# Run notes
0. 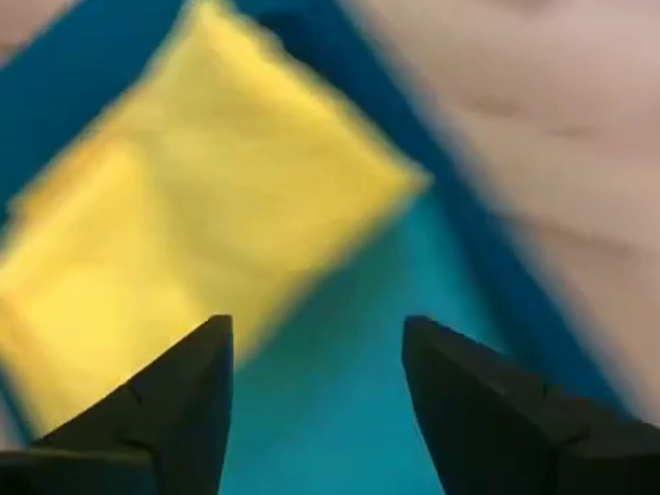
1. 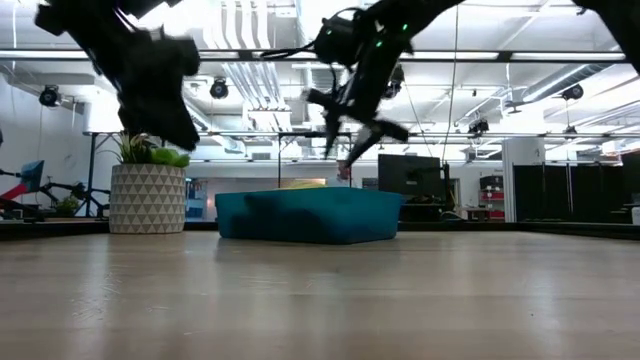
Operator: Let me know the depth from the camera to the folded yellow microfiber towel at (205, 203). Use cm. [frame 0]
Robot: 17.4 centimeters
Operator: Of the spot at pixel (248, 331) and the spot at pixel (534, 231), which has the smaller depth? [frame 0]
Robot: The spot at pixel (248, 331)
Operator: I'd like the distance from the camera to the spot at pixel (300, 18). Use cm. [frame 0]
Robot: 23.9 centimeters
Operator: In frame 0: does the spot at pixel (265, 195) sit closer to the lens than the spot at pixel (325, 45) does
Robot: Yes
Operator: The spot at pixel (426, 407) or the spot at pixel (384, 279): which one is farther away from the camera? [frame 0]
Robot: The spot at pixel (384, 279)
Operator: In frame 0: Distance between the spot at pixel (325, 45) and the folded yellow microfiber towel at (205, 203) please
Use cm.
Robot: 10.5 centimeters
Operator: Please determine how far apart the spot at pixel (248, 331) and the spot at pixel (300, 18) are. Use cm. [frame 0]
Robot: 14.8 centimeters
